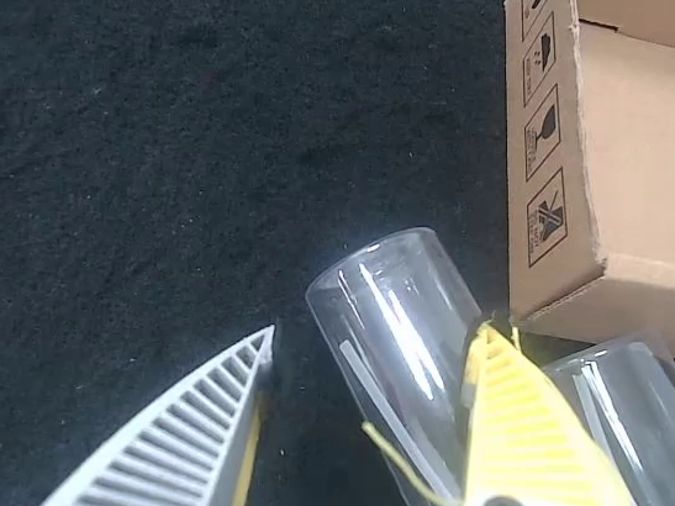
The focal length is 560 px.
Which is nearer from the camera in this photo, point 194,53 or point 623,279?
point 623,279

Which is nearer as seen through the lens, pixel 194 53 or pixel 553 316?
pixel 553 316

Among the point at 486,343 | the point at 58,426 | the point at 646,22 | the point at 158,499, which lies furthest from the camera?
the point at 646,22

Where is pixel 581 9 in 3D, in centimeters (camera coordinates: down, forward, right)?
(-10.6, 24.6, 10.6)

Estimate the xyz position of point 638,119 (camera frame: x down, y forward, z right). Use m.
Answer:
(-0.057, 0.241, 0.128)

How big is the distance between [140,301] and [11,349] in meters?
0.038

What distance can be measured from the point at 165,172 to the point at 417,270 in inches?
4.04

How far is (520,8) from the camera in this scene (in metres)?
0.230

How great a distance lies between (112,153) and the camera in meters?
0.198

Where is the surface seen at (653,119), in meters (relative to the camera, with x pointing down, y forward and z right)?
(-0.057, 0.243, 0.136)

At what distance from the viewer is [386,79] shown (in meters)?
0.231

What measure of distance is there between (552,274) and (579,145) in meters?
0.037

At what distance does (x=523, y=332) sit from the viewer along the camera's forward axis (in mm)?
188

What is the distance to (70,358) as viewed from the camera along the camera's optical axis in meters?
0.168

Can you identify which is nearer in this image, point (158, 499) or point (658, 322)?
point (158, 499)

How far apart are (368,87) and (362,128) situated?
0.021 m

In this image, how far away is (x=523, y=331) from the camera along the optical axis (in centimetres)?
18.8

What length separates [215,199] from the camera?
0.646 feet

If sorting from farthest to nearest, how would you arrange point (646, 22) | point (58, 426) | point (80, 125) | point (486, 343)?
1. point (646, 22)
2. point (80, 125)
3. point (58, 426)
4. point (486, 343)

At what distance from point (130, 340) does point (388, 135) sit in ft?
0.396

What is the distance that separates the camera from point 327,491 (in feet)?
0.529

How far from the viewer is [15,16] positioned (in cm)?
21.5

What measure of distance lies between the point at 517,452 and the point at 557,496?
10mm
